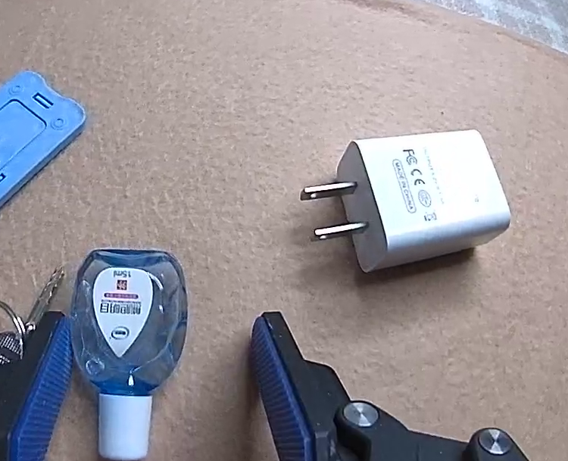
Looking at this photo, what's the depth of the small blue sanitizer bottle located at 130,337, in m?
=> About 0.11 meters.
distance camera point 441,399
Measure in m.
=> About 0.13 meters.
How far does point 532,307 lie from the point of view of this shot, in m?
=> About 0.15 meters.
distance from camera to point 98,32, in m?
=> About 0.16 meters.
How far is point 373,219 from me, looking through this camera, in m?
=> About 0.13 meters.
Which one is less deep in the scene, point 363,215 or point 283,425?
=> Point 283,425.
Tell me the distance between point 283,425 and the small blue sanitizer bottle located at 130,337. Measure in m.
=> About 0.04 meters.
